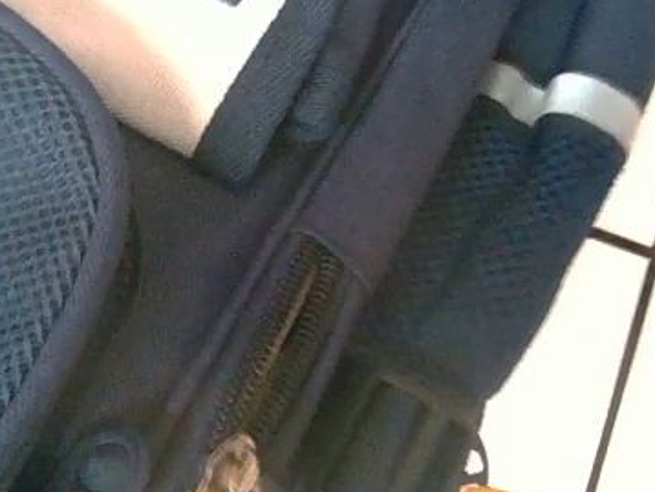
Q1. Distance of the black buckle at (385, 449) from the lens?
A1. The depth is 14.6 cm.

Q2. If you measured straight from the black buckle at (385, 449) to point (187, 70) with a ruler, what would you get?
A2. That's roughly 8.4 cm.

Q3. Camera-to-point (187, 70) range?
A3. I'd estimate 13.6 cm.

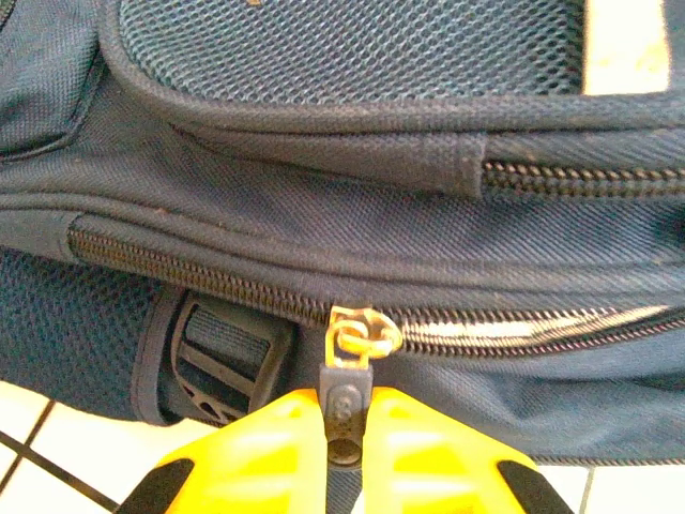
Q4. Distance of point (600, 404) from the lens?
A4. The depth is 10.4 cm.

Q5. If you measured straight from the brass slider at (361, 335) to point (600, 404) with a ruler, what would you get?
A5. That's roughly 6.6 cm.

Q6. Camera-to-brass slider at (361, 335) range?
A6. I'd estimate 8.6 cm.

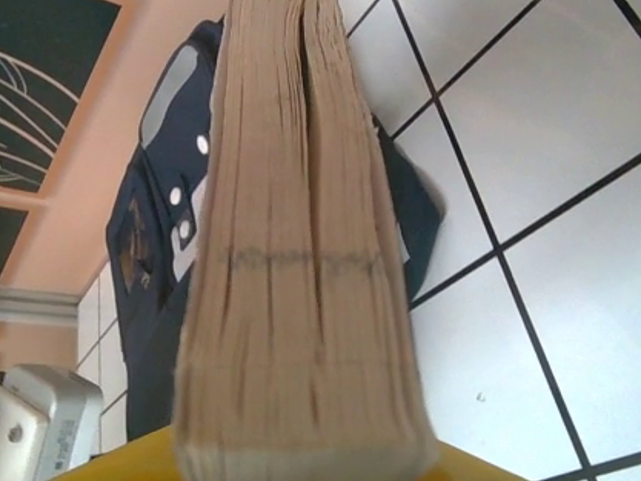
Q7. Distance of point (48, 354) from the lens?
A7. The depth is 92.0 cm.

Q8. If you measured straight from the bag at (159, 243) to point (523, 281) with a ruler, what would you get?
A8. That's roughly 29.3 cm.

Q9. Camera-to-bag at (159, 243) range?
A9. I'd estimate 47.7 cm.

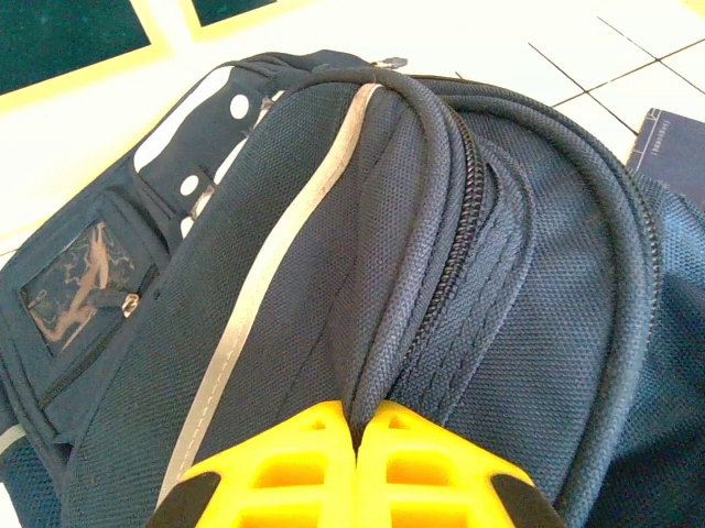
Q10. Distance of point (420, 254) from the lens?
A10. The depth is 8.7 cm.

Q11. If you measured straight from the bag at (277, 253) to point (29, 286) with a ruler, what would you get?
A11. That's roughly 26.9 cm.

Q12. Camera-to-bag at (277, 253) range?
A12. I'd estimate 12.5 cm.

